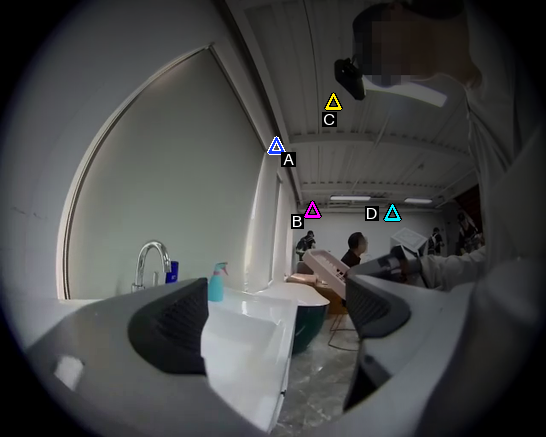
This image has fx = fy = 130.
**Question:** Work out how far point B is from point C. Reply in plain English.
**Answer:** From point B to point C it is 3.11 m.

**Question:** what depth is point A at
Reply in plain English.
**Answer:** The distance between the lens and point A is 1.88 m.

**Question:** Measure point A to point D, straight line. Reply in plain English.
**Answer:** The real-world distance between point A and point D is approximately 4.41 m.

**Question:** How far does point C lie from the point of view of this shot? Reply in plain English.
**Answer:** Relative to the camera, point C sits at a depth of 1.27 m.

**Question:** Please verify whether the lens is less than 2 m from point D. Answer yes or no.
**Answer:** No.

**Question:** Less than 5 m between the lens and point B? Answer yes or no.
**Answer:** Yes.

